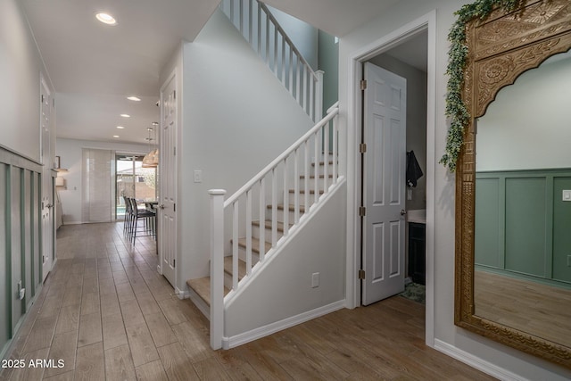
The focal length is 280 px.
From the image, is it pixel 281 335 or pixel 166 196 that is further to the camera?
pixel 166 196

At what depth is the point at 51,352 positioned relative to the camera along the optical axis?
199 centimetres

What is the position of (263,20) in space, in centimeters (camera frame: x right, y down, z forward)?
(-33, -252, 414)

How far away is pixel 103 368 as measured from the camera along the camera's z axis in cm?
180

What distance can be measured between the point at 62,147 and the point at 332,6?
30.8ft

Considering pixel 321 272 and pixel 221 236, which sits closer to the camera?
pixel 221 236

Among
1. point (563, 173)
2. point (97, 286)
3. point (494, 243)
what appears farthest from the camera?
point (97, 286)

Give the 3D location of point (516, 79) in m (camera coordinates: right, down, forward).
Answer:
(1.33, -0.64, 1.61)

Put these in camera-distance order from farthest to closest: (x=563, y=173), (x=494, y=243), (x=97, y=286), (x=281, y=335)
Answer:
(x=97, y=286)
(x=281, y=335)
(x=494, y=243)
(x=563, y=173)

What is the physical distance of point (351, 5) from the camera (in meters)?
2.27

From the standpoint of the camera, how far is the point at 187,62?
2.88m

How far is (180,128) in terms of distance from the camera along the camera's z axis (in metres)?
2.89

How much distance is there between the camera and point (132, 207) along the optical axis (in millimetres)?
6297

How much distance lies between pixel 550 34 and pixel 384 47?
1136 millimetres

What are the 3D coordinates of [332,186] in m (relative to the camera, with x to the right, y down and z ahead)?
(0.44, -0.03, 2.64)

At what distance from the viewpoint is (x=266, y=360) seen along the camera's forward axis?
6.17ft

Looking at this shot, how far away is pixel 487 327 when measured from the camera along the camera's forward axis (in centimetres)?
172

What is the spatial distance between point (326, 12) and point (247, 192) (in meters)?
1.66

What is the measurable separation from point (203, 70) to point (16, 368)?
2.84 metres

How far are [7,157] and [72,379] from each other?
1.49m

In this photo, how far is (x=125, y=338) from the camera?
216 cm

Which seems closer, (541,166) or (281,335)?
(541,166)

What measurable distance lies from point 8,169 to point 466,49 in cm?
313
